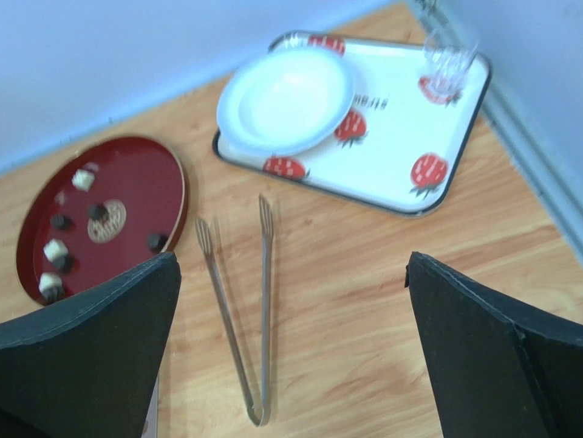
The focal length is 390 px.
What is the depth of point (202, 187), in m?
0.60
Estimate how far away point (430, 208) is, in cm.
46.4
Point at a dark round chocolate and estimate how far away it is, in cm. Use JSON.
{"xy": [156, 239], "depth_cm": 55.3}
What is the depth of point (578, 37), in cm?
39.2
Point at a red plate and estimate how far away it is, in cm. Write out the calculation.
Pixel: (135, 166)
Edges: (16, 253), (183, 173)
Apparent size = √((183 - 16)² + (253 - 173)²) = 185 px
Real size ≈ 29.5 cm
Distance from the camera = focal length × real size / apparent size = 390 × 29.5 / 185 = 62.2 cm
